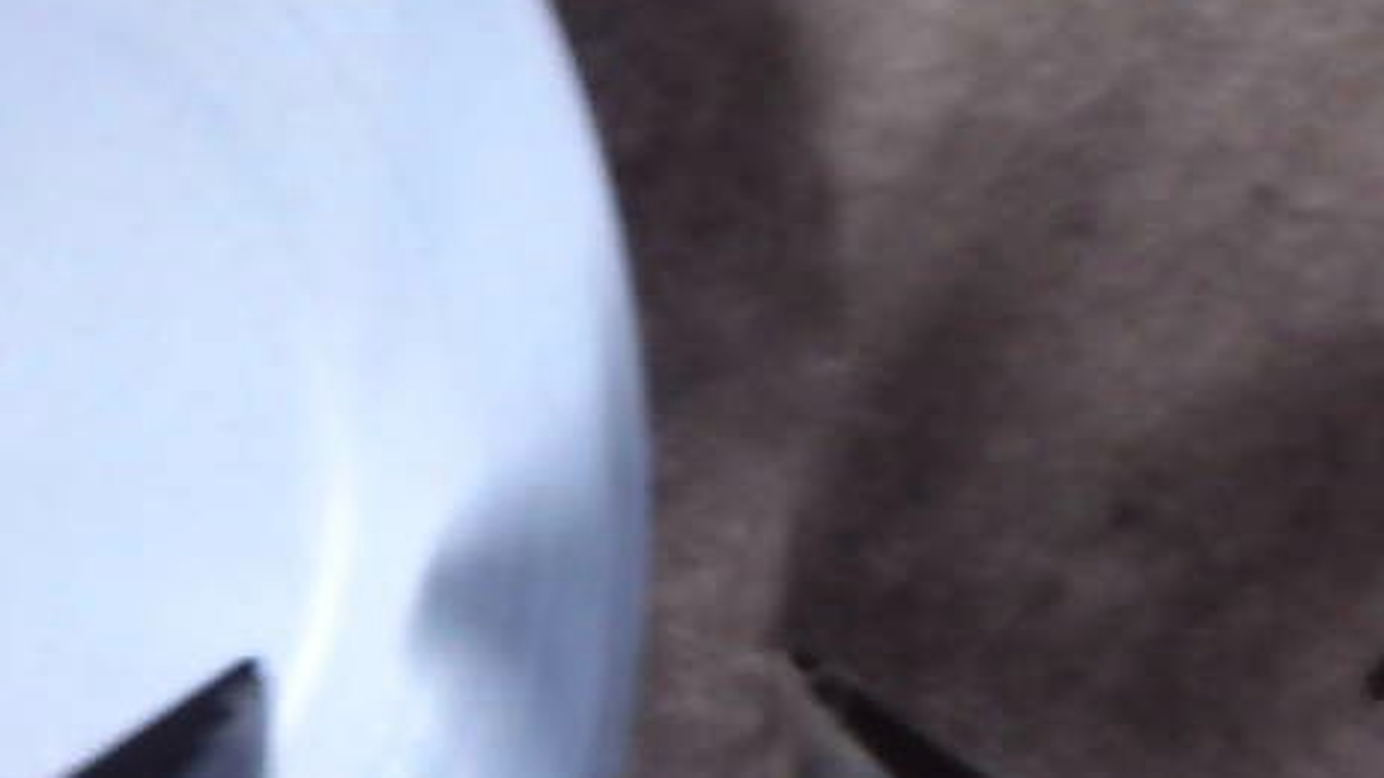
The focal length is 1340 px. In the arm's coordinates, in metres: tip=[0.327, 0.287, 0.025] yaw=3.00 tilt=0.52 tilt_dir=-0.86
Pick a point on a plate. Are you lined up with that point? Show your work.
Plate: at (102, 302)
Where the gripper would land: (547, 692)
Offset right in the image ≈ -0.060 m
Offset up in the image ≈ 0.040 m
Image right, in the arm's axes = (cos(yaw), sin(yaw)) = (cos(3.00), sin(3.00)) = (-0.990, 0.141)
Image up, in the arm's axes = (-sin(yaw), cos(yaw)) = (-0.141, -0.990)
Move = offset right × image right + offset up × image up = -0.060 × (-0.990, 0.141) + 0.040 × (-0.141, -0.990) = (0.054, -0.048) m
Target = tip + move = (0.327, 0.287) + (0.054, -0.048) = (0.381, 0.239) m
Length of the move = √(0.054² + (-0.048)²) = 0.072 m
Lined up (within 0.02 m)? 0.072 ≥ 0.02, so no
